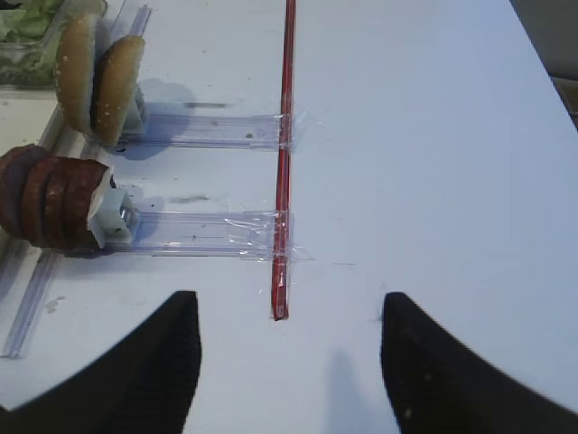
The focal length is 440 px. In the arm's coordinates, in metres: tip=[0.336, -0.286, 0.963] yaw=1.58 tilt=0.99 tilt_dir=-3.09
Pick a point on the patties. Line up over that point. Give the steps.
Patties: pixel (51, 202)
Where the gripper would land: (305, 423)
Error right in the picture ≈ -0.148 m
Error up in the picture ≈ 0.109 m
Picture right, in the arm's axes = (cos(yaw), sin(yaw)) = (cos(1.58), sin(1.58)) = (-0.009, 1.000)
Picture up, in the arm's axes = (-sin(yaw), cos(yaw)) = (-1.000, -0.009)
Move = error right × picture right + error up × picture up = -0.148 × (-0.009, 1.000) + 0.109 × (-1.000, -0.009) = (-0.108, -0.149) m
Goal = tip + move = (0.336, -0.286) + (-0.108, -0.149) = (0.228, -0.435) m
Distance to move = √((-0.108)² + (-0.149)²) = 0.184 m
Lined up before the move (within 0.02 m)? 0.184 ≥ 0.02, so no
